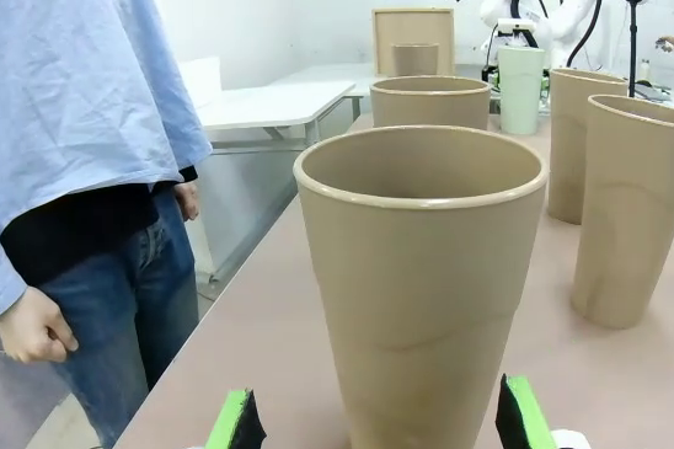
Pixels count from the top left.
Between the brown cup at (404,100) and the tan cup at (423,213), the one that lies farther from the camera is the brown cup.
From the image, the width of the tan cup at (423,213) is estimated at 7 cm.
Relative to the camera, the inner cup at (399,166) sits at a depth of 19 cm.
